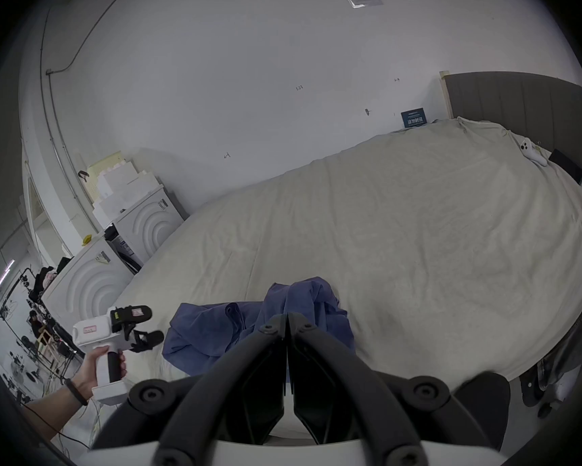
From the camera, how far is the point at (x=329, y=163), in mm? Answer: Approximately 921 mm.
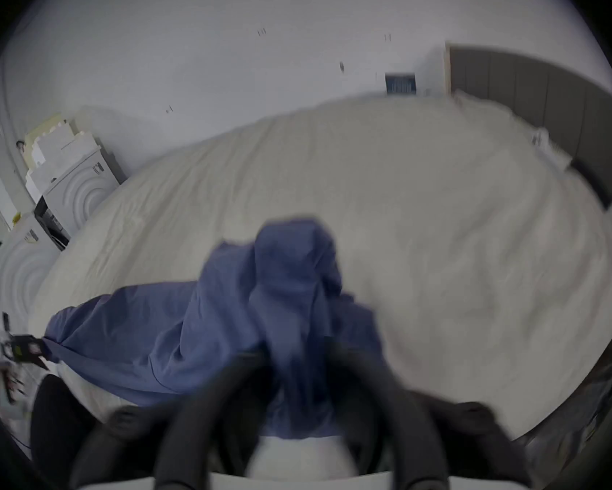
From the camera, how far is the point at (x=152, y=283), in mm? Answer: Approximately 253 mm.
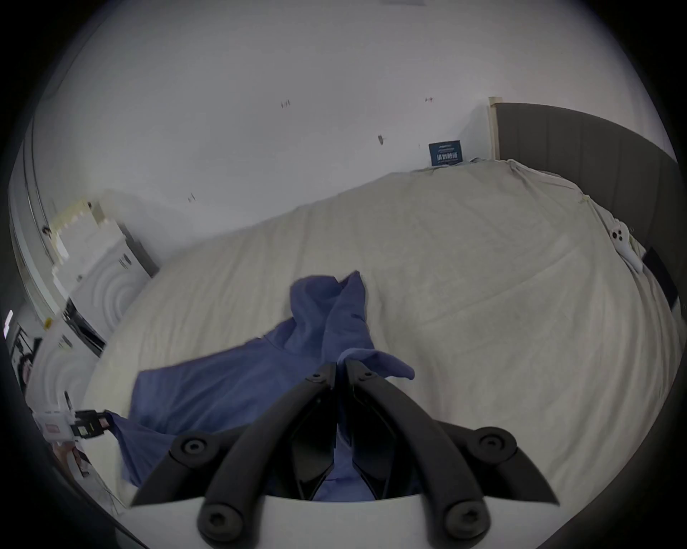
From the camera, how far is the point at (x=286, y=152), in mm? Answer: Approximately 771 mm.
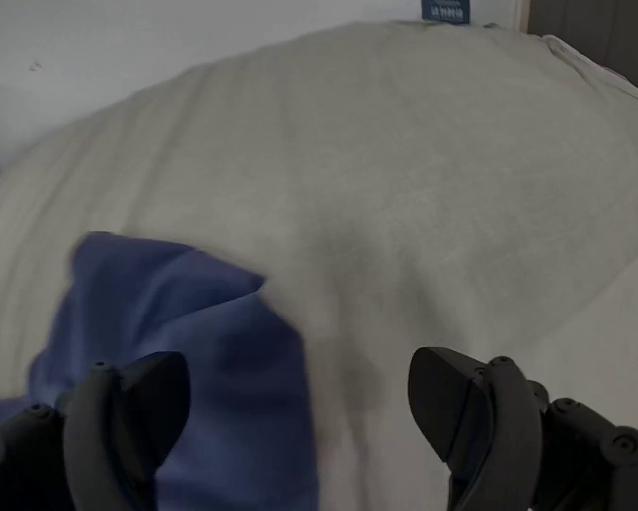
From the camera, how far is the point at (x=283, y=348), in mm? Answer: Approximately 130 mm.
